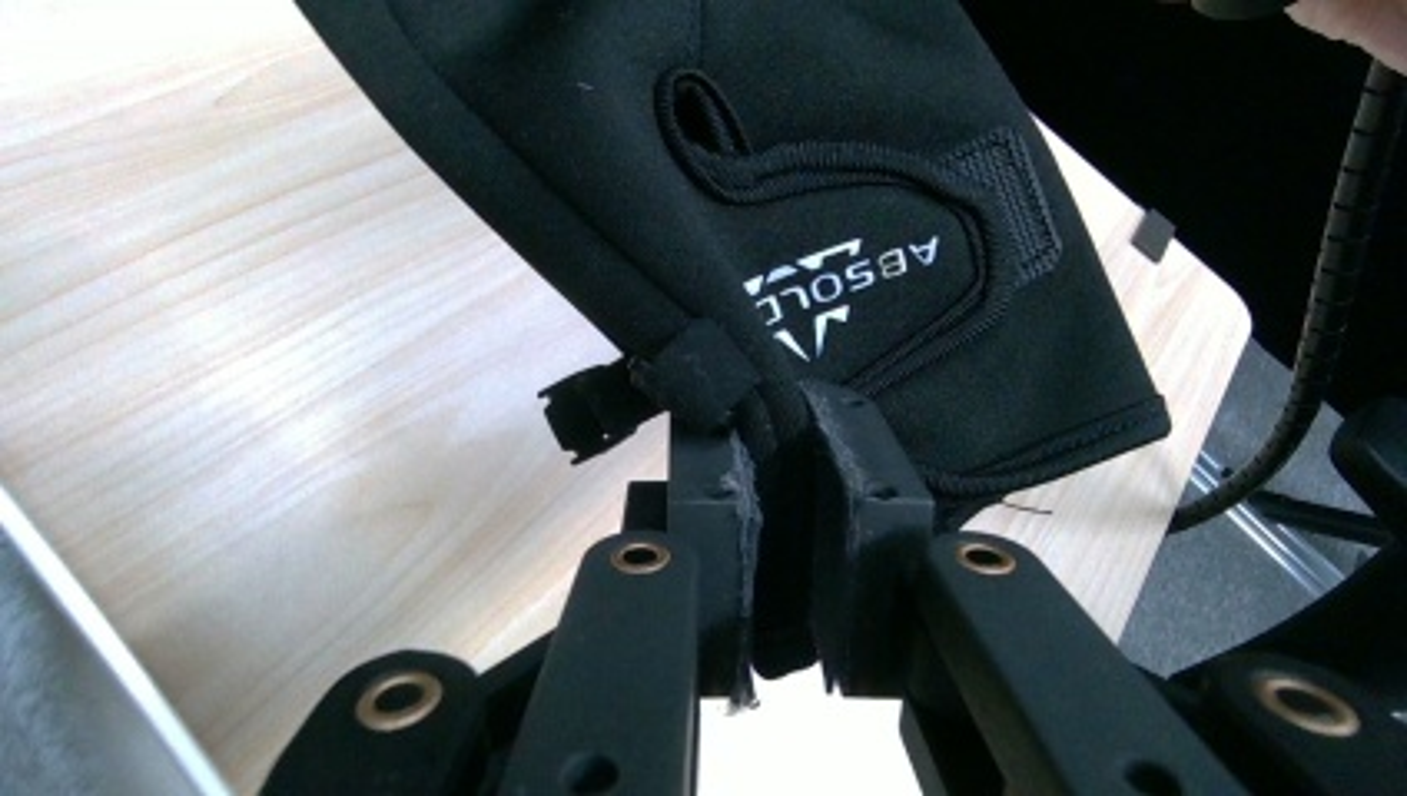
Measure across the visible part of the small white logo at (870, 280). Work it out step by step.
Actual size: about 2.6 cm
Edge pixels: (769, 325), (936, 251)
Apparent size = sqrt((936 - 769)^2 + (325 - 251)^2) = 183 px
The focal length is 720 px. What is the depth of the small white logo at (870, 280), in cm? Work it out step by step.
Distance = focal length * actual size / apparent size = 720 * 2.6 / 183 = 10.2 cm
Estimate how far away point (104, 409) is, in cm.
22.5
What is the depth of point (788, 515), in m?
0.091
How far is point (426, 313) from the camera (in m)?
0.275
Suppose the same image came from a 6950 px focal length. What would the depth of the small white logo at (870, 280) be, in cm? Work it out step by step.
Distance = focal length * actual size / apparent size = 6950 * 2.6 / 183 = 98.7 cm
